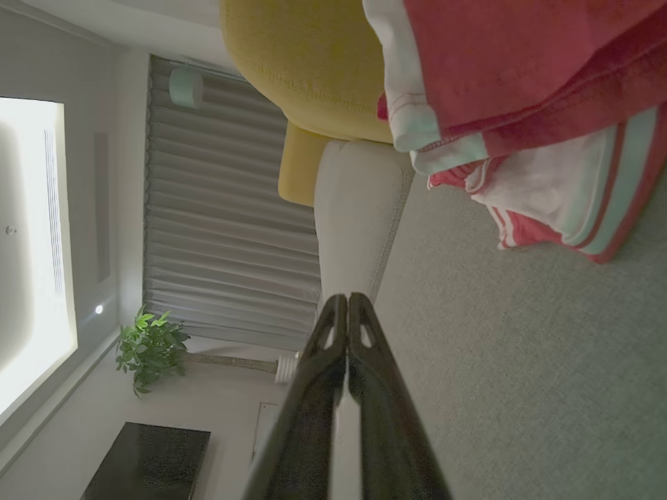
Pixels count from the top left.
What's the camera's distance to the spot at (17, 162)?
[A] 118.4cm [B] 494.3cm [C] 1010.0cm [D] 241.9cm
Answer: D
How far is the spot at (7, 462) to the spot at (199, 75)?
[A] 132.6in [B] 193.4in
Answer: A
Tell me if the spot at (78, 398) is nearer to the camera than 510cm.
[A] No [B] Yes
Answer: B
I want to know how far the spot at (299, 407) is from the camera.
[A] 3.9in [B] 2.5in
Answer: B
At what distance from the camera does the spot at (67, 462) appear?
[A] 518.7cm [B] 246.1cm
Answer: B
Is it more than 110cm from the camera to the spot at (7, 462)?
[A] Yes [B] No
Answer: A
